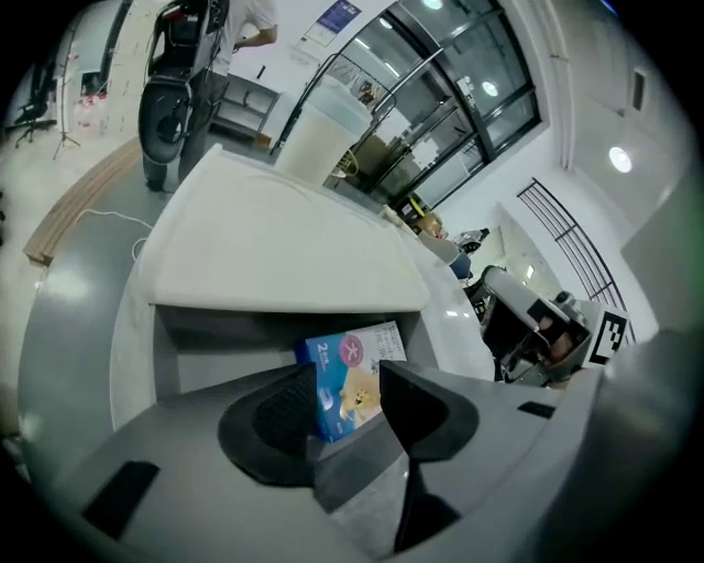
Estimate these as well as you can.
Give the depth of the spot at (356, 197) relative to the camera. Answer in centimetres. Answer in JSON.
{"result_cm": 271.6}
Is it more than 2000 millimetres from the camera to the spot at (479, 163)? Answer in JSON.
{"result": true}
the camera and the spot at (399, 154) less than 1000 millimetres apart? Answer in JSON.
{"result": false}
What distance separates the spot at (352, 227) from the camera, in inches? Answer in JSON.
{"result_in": 6.9}
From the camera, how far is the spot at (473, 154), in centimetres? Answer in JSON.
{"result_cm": 249.9}
